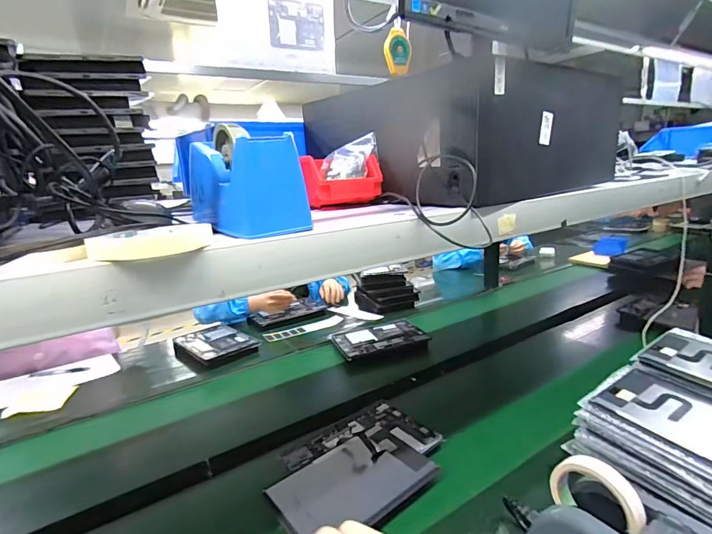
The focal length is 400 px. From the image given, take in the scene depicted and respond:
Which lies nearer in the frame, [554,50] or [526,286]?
[554,50]

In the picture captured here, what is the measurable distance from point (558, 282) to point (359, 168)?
1464mm

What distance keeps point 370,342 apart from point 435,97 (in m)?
0.78

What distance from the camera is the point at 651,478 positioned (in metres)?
0.58

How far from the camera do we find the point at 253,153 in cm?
36.5

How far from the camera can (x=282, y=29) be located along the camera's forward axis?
1.03m

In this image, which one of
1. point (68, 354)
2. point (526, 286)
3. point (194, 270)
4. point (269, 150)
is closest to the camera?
point (194, 270)

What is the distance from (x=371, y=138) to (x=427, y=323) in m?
0.97

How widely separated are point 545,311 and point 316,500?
138.6 centimetres

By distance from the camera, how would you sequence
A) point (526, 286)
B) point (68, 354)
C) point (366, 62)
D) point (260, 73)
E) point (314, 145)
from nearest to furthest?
point (314, 145), point (260, 73), point (68, 354), point (366, 62), point (526, 286)

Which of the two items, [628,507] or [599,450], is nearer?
[628,507]

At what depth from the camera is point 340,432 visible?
2.508 feet

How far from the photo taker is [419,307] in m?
1.48

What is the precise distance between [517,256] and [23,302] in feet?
6.66

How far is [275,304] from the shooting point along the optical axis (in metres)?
1.38

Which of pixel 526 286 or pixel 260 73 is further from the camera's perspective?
pixel 526 286

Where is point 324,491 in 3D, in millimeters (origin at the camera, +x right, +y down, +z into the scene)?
(-49, 347, 617)

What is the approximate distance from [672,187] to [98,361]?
5.076 feet

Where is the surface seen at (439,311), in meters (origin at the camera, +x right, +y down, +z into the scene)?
(0.311, 0.166, 1.492)

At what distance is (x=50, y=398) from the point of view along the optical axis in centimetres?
96.8

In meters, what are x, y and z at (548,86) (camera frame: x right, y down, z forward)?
(0.261, -0.246, 0.543)

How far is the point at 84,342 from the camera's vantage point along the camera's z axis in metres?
1.21

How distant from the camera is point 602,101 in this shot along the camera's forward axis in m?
0.61
